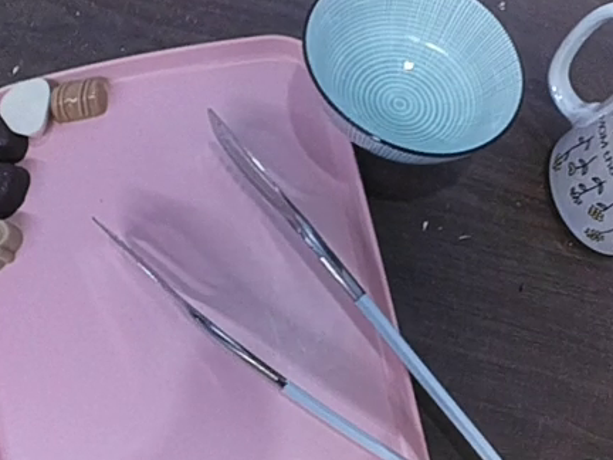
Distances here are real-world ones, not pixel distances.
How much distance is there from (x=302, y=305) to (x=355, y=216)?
5.2 centimetres

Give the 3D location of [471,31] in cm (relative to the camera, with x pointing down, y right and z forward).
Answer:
(-10.7, 8.7, 23.3)

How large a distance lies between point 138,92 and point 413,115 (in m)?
0.15

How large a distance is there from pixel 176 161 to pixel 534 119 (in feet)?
0.72

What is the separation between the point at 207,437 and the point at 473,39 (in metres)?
0.24

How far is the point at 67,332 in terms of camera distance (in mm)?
217

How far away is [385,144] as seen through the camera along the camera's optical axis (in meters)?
0.20

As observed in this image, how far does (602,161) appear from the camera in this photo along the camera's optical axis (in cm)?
21.1

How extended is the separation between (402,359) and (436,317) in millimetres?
39

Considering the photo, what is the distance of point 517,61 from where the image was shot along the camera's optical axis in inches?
8.68

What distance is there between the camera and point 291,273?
236 mm

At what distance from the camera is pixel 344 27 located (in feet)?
0.77

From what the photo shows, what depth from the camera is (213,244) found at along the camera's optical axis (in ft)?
0.78

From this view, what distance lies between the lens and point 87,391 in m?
0.21

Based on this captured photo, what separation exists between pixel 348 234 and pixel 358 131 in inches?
2.44

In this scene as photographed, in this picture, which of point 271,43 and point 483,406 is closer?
point 483,406

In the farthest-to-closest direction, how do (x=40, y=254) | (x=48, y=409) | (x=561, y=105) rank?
(x=561, y=105) > (x=40, y=254) > (x=48, y=409)

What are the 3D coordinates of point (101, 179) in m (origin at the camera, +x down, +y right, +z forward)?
(-0.027, -0.109, 0.240)

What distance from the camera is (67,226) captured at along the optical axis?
9.10 inches

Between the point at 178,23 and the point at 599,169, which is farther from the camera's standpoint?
the point at 178,23

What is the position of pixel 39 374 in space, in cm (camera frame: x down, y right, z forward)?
(7.0, -13.6, 21.0)

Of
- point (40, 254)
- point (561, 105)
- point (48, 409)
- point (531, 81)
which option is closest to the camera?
point (48, 409)
